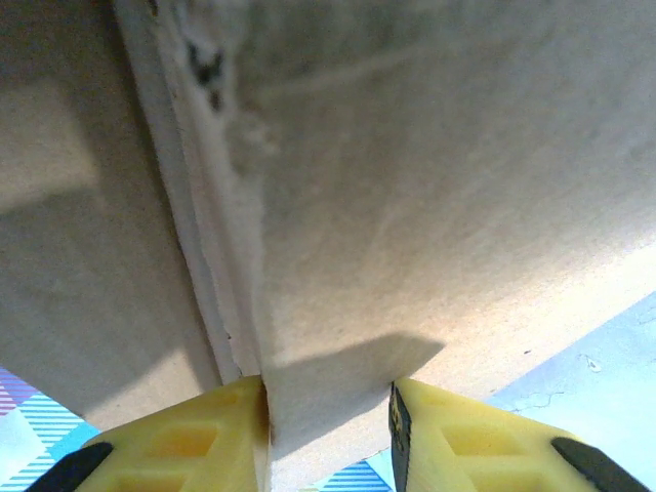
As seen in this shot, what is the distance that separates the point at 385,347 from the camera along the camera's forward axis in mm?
81

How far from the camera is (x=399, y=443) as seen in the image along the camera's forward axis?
8.2 cm

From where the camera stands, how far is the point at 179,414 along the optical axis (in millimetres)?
73

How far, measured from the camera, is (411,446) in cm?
6.8

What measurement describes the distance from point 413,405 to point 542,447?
0.072 ft

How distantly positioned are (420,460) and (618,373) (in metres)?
0.205

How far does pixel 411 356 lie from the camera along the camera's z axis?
89mm

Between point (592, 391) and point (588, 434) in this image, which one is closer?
point (592, 391)

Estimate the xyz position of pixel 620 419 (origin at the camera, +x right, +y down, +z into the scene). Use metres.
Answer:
(0.169, 0.098, 0.227)

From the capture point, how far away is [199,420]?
72 millimetres

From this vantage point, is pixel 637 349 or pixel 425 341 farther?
pixel 637 349

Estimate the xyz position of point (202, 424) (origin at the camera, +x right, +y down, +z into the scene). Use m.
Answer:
(-0.021, 0.031, 0.071)

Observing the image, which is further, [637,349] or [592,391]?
[592,391]

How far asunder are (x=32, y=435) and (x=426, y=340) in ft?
2.517

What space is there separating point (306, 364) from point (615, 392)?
0.224 metres

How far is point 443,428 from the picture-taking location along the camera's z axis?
0.068 m

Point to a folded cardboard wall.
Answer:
(410, 205)

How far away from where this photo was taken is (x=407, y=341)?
0.271 feet
